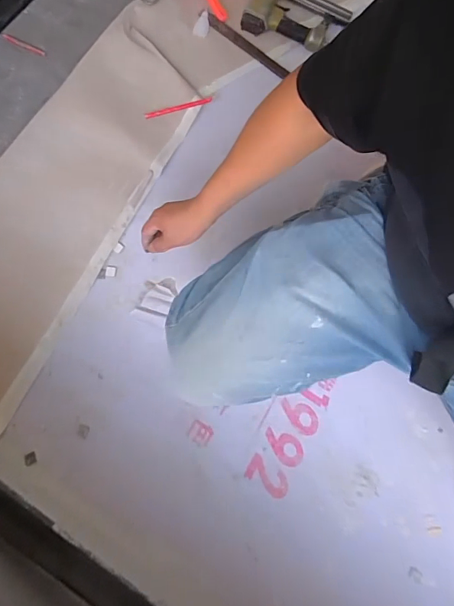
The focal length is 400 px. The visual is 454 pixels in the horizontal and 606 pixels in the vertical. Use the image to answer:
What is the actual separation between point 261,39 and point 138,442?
866mm

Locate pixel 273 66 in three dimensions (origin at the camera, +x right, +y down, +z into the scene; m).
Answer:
(0.106, -0.549, 0.794)

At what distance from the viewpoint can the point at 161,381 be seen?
80.1cm

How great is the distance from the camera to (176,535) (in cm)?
80.6

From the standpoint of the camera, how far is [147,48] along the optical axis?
77.1cm

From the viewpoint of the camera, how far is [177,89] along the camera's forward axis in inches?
30.77

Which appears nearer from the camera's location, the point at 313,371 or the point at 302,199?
the point at 313,371

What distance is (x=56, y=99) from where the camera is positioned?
732 millimetres

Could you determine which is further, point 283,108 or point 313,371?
point 313,371

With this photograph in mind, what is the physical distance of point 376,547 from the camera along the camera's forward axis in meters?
0.827

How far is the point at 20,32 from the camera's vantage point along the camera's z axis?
0.763 meters

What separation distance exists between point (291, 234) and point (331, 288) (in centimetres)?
7.9

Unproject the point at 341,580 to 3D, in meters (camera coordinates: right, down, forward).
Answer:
(0.185, 0.410, 0.820)

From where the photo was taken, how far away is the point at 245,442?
815mm

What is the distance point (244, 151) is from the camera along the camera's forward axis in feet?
1.532

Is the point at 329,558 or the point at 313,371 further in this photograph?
the point at 329,558

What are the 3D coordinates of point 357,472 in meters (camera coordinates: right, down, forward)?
(0.228, 0.261, 0.827)

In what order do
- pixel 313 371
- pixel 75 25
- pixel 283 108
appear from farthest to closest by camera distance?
pixel 75 25
pixel 313 371
pixel 283 108

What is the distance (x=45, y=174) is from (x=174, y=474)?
59.8 centimetres

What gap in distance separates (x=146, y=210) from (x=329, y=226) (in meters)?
0.422

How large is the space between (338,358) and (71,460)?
0.509m

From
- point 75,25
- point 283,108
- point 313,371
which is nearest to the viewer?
point 283,108

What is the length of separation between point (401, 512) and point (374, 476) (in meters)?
0.067
